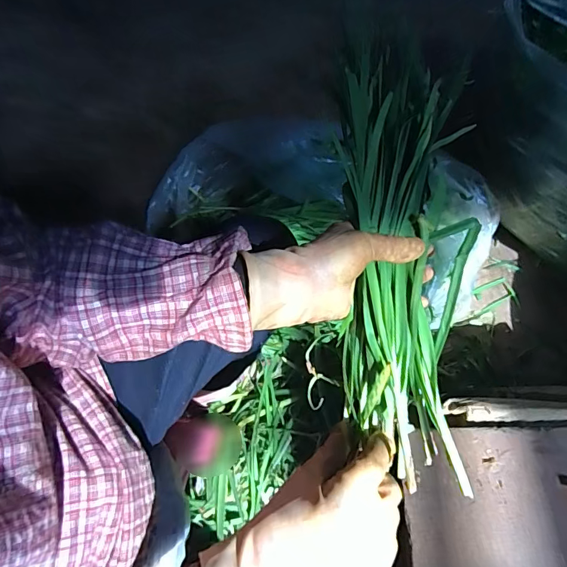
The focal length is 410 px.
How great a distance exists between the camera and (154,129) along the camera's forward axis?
1055mm

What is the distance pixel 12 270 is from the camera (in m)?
0.266

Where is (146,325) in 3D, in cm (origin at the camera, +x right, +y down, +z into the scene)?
(-11.2, 3.5, 33.7)

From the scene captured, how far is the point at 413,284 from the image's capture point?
1.158ft

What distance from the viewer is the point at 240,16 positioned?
4.490 feet

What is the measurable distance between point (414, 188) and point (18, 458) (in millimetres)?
365

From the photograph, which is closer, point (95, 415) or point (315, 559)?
point (315, 559)

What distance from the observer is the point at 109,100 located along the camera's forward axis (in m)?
1.091

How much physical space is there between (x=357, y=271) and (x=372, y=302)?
3.2 cm

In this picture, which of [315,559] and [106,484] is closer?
[315,559]

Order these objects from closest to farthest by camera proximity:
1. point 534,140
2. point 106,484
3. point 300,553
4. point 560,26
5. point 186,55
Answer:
point 300,553 < point 106,484 < point 560,26 < point 534,140 < point 186,55

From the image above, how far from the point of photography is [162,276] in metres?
0.327

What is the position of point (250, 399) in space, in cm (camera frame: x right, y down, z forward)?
(-5.7, 20.2, 71.5)

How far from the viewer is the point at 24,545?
245 millimetres

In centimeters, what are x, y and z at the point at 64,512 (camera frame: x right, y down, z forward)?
(-16.5, 17.3, 31.0)

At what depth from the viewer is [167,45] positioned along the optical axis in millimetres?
1258

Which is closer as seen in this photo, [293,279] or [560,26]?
[293,279]

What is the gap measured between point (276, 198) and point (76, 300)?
0.538m

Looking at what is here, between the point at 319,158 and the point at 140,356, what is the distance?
20.27 inches

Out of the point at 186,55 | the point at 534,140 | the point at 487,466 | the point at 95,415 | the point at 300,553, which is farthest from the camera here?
the point at 186,55

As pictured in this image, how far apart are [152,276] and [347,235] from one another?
161 millimetres

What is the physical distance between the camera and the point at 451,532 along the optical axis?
1.297 ft

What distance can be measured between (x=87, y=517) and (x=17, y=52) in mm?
1304
